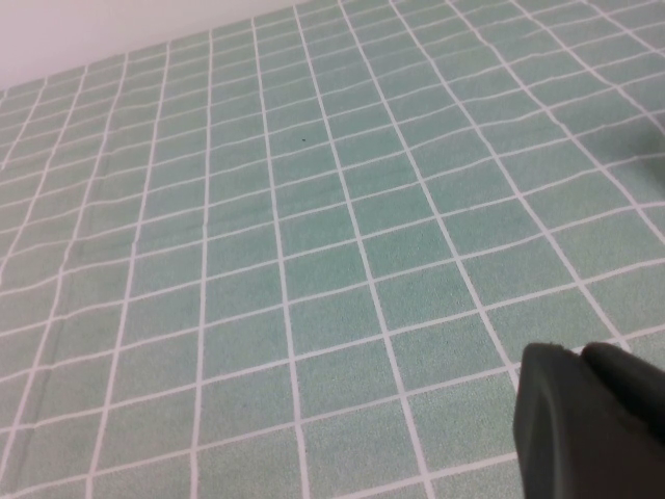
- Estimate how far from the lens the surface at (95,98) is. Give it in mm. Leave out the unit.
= 782
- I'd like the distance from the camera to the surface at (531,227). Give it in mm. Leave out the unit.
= 391
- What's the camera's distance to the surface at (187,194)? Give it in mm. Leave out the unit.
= 542
